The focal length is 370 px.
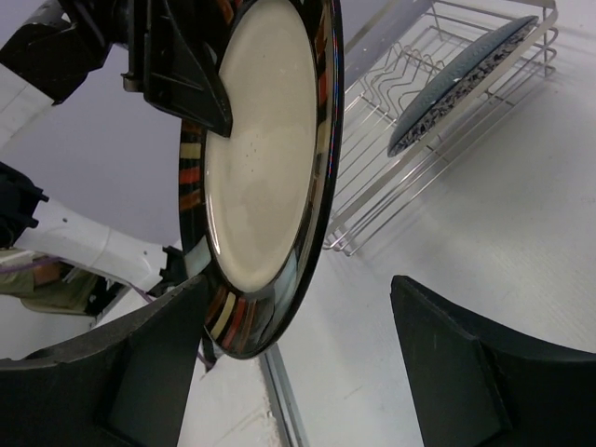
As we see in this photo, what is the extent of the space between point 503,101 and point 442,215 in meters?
0.189

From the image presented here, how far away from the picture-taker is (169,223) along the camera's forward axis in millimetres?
934

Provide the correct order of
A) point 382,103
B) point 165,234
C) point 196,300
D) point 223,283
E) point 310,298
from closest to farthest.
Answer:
1. point 196,300
2. point 223,283
3. point 310,298
4. point 382,103
5. point 165,234

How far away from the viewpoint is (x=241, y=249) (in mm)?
225

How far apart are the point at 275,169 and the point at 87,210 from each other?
31.84 inches

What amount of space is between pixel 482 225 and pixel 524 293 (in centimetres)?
9.8

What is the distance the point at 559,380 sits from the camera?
0.050 m

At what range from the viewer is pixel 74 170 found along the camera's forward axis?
77.6 centimetres

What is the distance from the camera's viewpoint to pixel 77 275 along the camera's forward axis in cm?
164.0

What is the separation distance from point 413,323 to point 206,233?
190 mm

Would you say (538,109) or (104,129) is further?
(104,129)

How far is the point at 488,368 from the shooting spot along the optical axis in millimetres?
68

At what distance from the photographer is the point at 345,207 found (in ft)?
2.032

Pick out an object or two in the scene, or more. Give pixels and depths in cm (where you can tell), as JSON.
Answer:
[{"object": "wire rack", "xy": [424, 140]}, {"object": "patterned plate", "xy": [461, 82], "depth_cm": 34.9}]

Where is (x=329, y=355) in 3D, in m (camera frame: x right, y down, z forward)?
(0.037, 0.181, 0.511)

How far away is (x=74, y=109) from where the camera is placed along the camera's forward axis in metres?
0.697

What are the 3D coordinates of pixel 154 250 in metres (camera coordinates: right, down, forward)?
(-0.238, 0.040, 0.585)

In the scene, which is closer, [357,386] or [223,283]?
[223,283]
